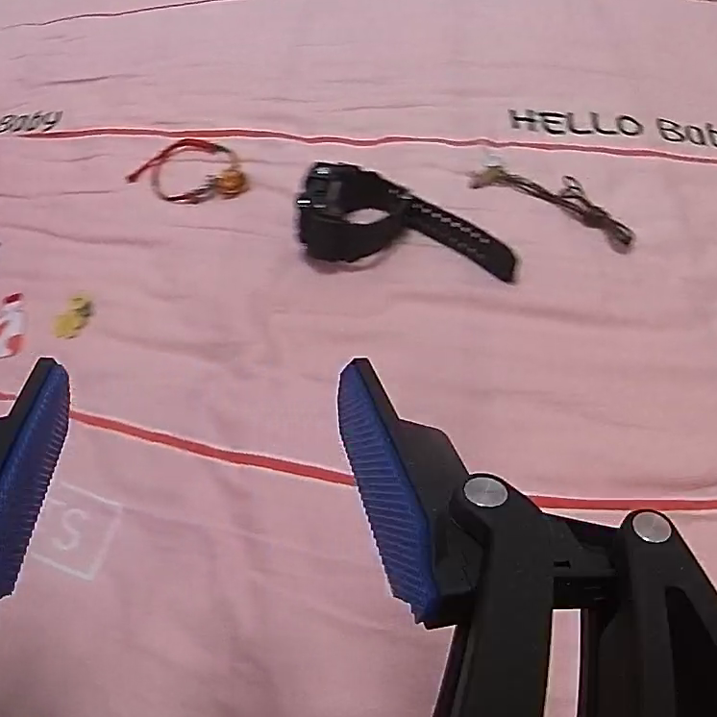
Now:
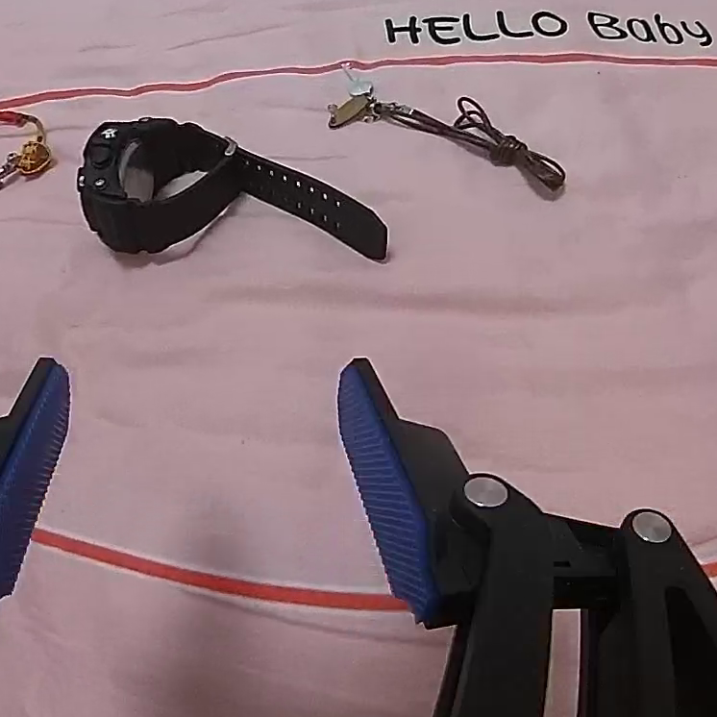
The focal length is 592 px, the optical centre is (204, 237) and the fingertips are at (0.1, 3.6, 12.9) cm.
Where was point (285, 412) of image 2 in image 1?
[447, 377]
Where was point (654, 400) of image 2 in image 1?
[685, 388]
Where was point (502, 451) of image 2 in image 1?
[589, 409]
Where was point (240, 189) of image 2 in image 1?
[406, 225]
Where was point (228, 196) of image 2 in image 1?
[398, 229]
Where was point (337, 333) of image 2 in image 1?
[481, 328]
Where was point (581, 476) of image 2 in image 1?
[639, 432]
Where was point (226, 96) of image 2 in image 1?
[391, 154]
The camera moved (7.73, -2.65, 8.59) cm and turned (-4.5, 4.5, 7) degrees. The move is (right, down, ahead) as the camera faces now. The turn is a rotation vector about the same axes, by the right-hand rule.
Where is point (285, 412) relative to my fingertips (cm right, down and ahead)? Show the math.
In image 1: (447, 377)
Lens distortion: too large to triangulate
Depth ≈ 19.7 cm
Right of the camera ≈ 2.8 cm
Down from the camera ≈ 6.1 cm
From the fingertips = (right, down, depth) − fingertips = (2.8, 6.1, 19.7) − (0.1, 3.6, 12.9) = (2.7, 2.5, 6.8) cm
Between the fingers? no
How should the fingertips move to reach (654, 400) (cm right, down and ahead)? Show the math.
In image 1: (685, 388)
Lens distortion: noticeable, but triangulation still works here
Without the rotation = (685, 388) rotated by (4.5, -4.5, -7) degrees = (618, 280)
Disparity in y = 280 − 400 = -120 px
Pixels from centre = 280 − 237 = 43 px
Depth = (focal length × move down − pixels from centre × move ahead) ÷ disparity = (592 × (-2.65) − 43 × 8.59) ÷ (-120) = (-1568.8 − 369.37) ÷ (-120) = -1938.17 ÷ (-120) = 16.2 cm
Right of the camera ≈ 16.3 cm
Down from the camera ≈ 5.9 cm
From the fingertips = (right, down, depth) − fingertips = (16.3, 5.9, 16.2) − (0.1, 3.6, 12.9) = (16.2, 2.3, 3.3) cm
Between the fingers? no
